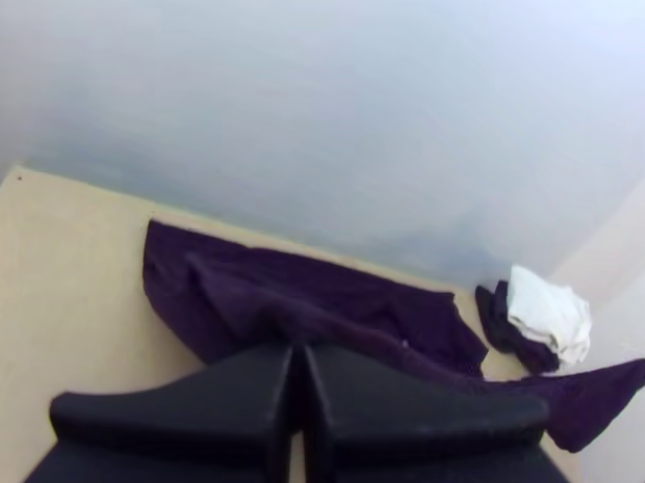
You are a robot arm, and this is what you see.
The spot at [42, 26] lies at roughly 0.36 m from the camera.
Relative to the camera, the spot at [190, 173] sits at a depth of 0.62 m.
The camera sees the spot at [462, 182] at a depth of 0.75 m.
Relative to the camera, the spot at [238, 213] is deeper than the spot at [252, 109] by 0.15 m.
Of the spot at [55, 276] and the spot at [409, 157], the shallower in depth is the spot at [55, 276].
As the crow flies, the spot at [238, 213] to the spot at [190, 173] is 0.13 m.
